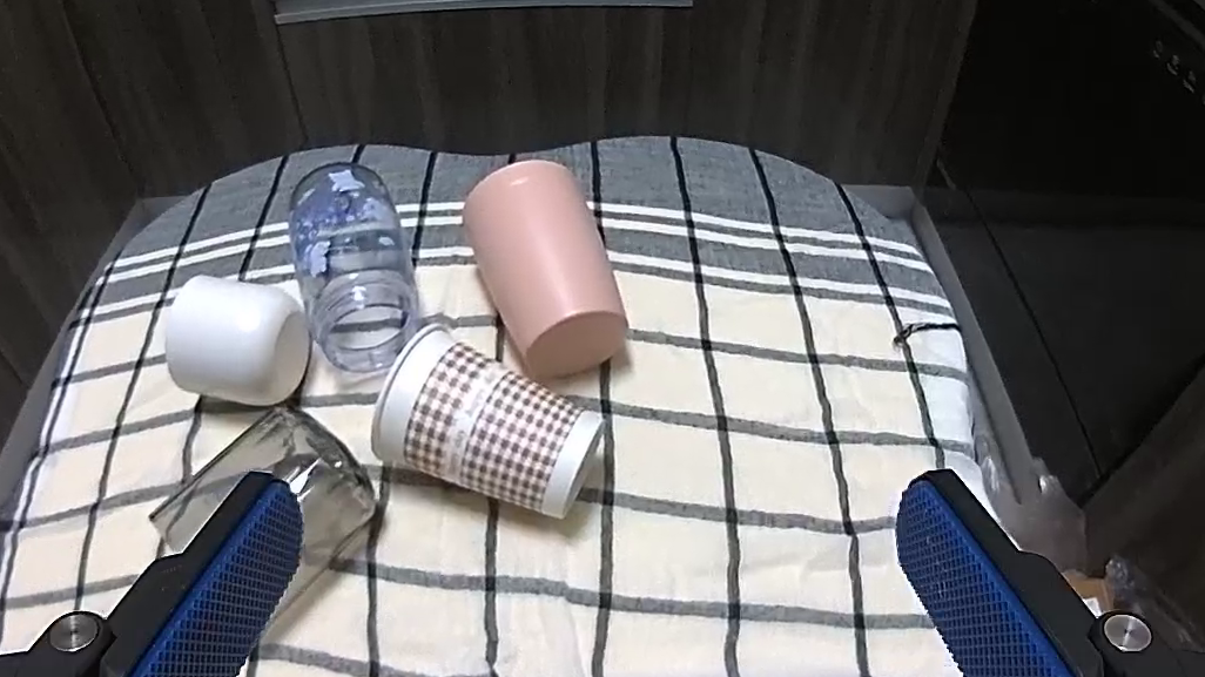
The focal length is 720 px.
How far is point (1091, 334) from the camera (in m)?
0.66
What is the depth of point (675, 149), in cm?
54.6
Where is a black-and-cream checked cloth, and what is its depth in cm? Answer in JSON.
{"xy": [706, 640], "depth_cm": 28.9}
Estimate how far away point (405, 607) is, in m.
0.30
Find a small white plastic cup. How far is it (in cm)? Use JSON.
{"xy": [236, 340], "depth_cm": 34.2}
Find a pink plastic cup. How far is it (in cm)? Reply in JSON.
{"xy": [547, 270], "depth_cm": 37.4}
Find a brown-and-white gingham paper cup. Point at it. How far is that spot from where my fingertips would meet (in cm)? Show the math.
Where the fingertips would meet: at (603, 469), depth ≈ 12.9 cm
Brown-and-white gingham paper cup: at (485, 425), depth ≈ 30.9 cm
Forward = object depth - fingertip depth = 30.9 - 12.9 = 18.0 cm
Right of the fingertips ≈ -5.0 cm
Down from the fingertips ≈ 3.1 cm
Straight-line distance = sqrt(forward^2 + right^2 + down^2) = sqrt(18.0^2 + (-5.0)^2 + 3.1^2) = 18.9 cm
